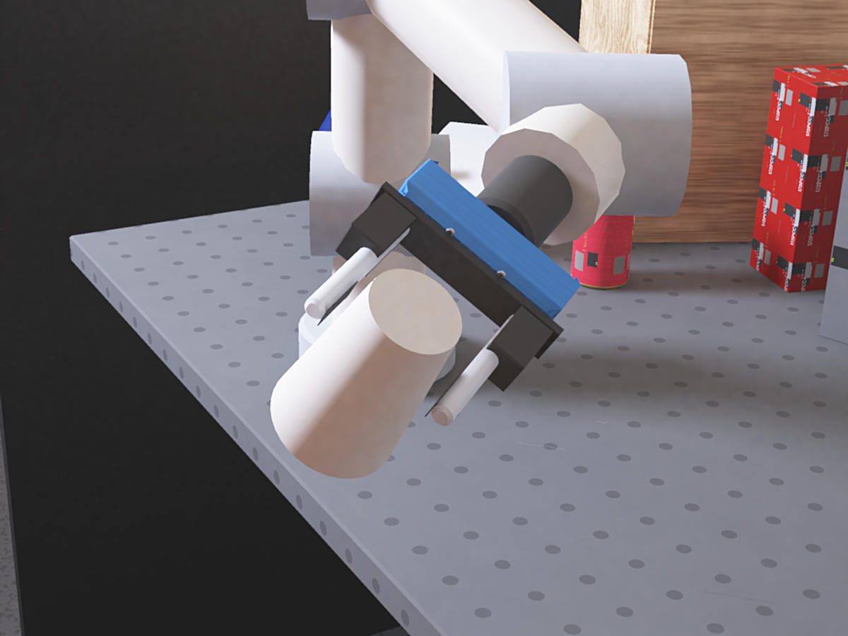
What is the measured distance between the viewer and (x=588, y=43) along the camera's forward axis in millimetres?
1586

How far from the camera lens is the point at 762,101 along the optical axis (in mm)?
1368

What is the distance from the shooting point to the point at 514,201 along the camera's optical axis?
753 millimetres

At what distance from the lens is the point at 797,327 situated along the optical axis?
4.061 feet

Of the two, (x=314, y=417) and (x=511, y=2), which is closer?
(x=314, y=417)

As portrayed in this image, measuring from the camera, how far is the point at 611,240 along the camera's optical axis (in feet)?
4.197

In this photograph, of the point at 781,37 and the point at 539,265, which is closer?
the point at 539,265

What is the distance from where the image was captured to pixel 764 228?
52.67 inches

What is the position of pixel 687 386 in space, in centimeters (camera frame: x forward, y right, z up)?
(112.5, 20.9, -5.4)

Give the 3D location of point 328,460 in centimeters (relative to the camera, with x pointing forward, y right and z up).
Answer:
(67.7, -4.6, -6.8)

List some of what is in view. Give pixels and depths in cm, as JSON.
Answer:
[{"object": "box", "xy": [801, 176], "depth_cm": 126.9}]

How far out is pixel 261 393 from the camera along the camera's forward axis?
1.092 meters

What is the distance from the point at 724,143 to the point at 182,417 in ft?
2.892

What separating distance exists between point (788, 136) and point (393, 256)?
16.69 inches

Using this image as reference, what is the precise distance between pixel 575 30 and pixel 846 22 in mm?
711

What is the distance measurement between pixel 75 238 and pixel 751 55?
673mm

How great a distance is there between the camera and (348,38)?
0.989 meters

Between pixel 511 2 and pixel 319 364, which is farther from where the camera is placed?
pixel 511 2
